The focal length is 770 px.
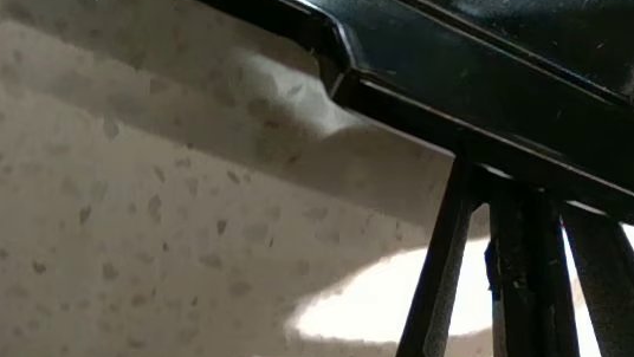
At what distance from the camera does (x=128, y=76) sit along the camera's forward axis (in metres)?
0.136

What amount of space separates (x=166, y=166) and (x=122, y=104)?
1.3cm

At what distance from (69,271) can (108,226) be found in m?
0.012

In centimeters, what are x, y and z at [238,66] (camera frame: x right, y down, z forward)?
(-1.3, -1.9, 13.6)

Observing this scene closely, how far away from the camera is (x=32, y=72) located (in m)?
0.134

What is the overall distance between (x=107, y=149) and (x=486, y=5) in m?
0.070

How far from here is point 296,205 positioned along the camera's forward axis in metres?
0.150

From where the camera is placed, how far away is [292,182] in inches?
5.81

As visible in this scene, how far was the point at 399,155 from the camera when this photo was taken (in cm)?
14.6

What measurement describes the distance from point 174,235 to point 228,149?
0.068ft

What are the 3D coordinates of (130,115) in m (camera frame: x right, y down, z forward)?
(-0.031, -0.011, 0.139)

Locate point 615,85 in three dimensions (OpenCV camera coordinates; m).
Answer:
(0.052, -0.017, 0.129)

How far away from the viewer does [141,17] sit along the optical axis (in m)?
0.131

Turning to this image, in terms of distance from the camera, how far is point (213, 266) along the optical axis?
0.155 meters

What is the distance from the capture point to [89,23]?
0.131m

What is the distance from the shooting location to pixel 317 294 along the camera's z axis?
16.0 centimetres
